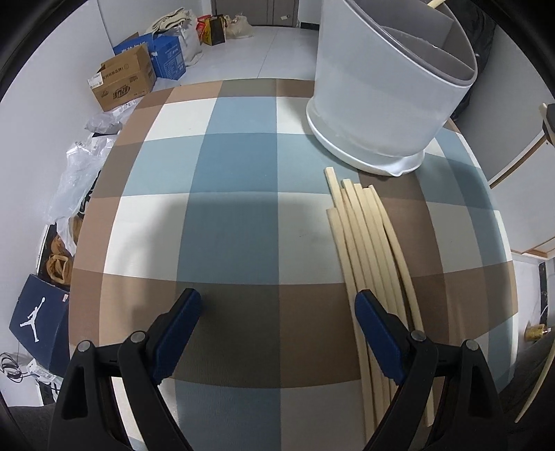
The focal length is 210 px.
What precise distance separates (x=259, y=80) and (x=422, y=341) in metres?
0.278

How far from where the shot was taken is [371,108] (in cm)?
10.2

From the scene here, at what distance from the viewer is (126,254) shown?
0.123 m

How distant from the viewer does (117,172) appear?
14.8 centimetres

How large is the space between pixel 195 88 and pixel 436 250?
297 mm

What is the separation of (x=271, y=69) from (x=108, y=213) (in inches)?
47.86

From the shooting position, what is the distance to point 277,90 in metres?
0.196

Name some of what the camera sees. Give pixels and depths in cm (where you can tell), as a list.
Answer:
- dark blue shoe box [38, 312]
- white utensil holder [385, 94]: 8.8 cm
- checked tablecloth [236, 208]: 14.0 cm

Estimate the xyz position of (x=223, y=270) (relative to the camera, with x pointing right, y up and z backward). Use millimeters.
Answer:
(-32, -20, -125)

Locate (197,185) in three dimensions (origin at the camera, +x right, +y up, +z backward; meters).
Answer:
(-0.058, 0.037, -0.145)

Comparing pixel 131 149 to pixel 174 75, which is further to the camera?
pixel 174 75

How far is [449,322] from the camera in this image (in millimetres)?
114

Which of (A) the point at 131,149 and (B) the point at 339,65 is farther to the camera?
(A) the point at 131,149

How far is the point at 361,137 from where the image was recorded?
127 mm

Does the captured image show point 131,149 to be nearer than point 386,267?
No

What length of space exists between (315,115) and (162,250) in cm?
15.1

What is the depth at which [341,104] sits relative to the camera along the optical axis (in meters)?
0.115

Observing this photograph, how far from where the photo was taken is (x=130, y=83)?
0.554m
